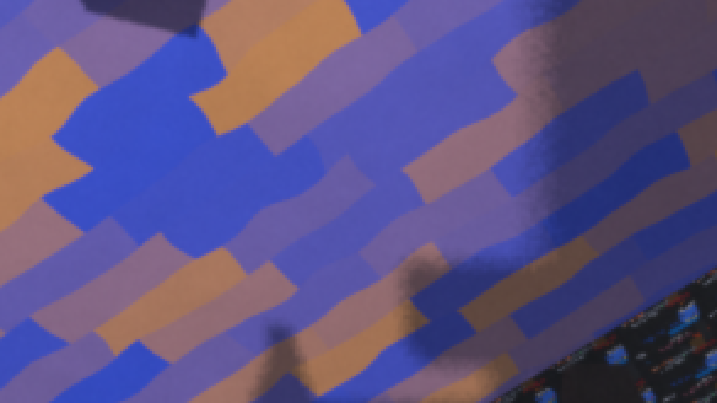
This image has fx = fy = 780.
The estimated depth of the point at (x=30, y=111) from the camera is 31.7 cm.
From the camera's viewpoint, the farther of the point at (x=529, y=298) and the point at (x=286, y=133) is the point at (x=529, y=298).
Relative to the camera, the point at (x=229, y=261) sits at a depth of 38.3 cm.
The estimated distance from the point at (x=30, y=111) to the point at (x=229, y=261) is 11.9 cm.
From the point at (x=529, y=298) to the point at (x=286, y=133) it is 17.5 cm.
